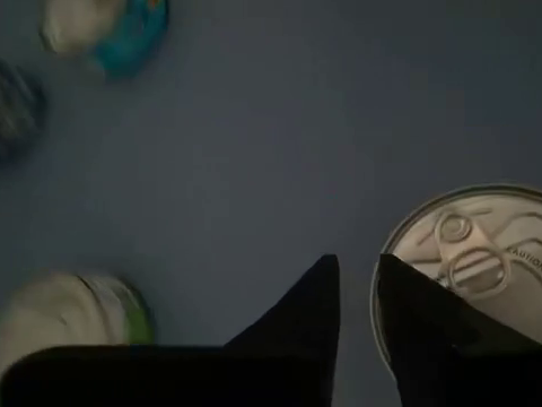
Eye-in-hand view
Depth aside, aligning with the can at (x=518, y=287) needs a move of 54 mm right and 11 mm down.
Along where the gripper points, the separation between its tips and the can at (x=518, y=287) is 7 mm.
